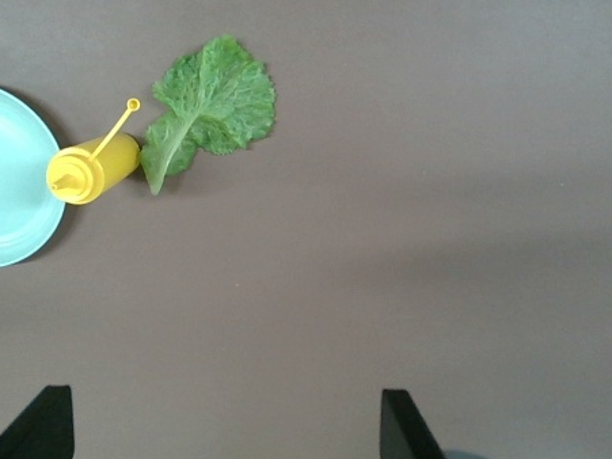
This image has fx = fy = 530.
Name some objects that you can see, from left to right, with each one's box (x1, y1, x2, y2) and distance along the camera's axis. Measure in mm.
yellow squeeze bottle: [46, 99, 140, 205], 418 mm
green lettuce leaf: [141, 35, 275, 194], 536 mm

